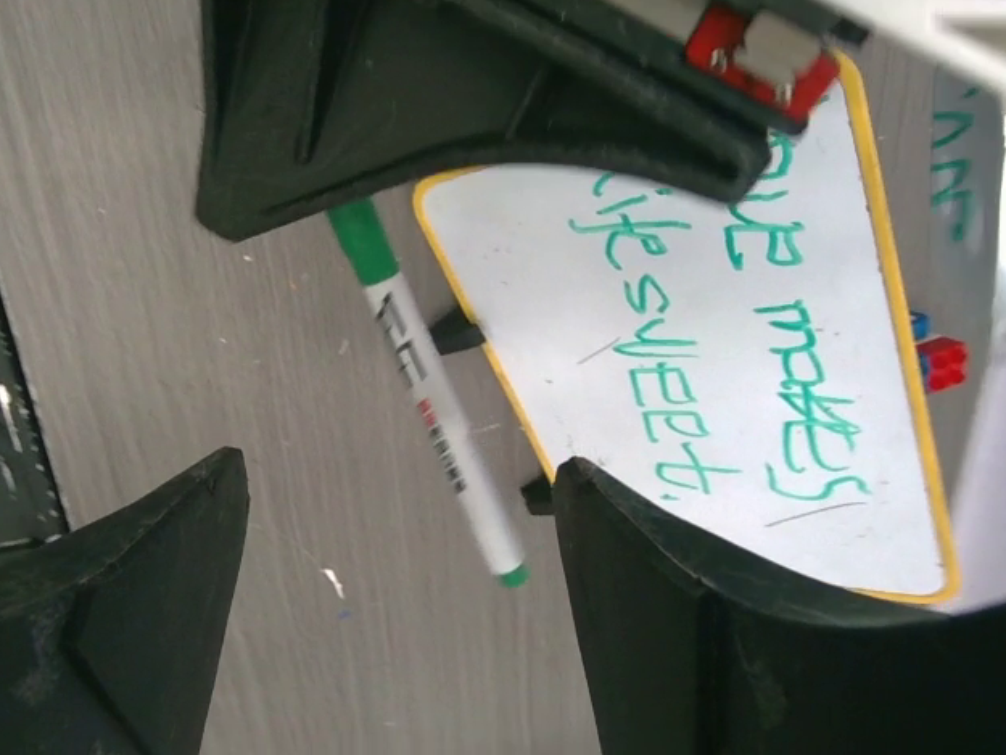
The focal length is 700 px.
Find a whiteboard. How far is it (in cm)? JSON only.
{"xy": [694, 321], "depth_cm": 34.1}
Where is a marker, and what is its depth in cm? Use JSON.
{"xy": [362, 239], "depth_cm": 16.2}
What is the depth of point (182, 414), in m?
0.410
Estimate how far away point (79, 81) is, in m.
0.339
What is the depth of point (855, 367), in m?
0.312
